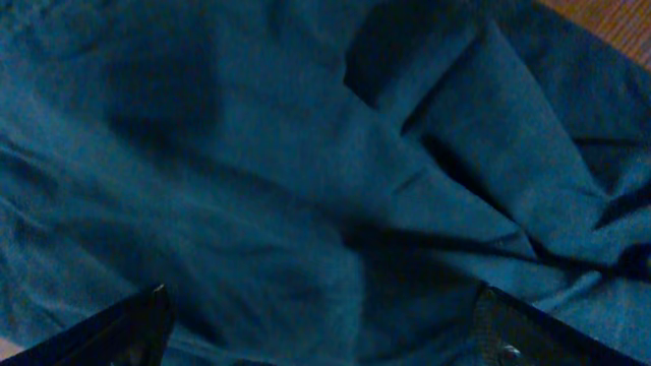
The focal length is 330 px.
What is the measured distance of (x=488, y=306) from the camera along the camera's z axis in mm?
90

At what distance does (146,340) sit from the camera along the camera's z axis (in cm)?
8.3

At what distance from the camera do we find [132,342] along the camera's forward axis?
78 mm

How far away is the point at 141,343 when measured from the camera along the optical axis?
3.21 inches
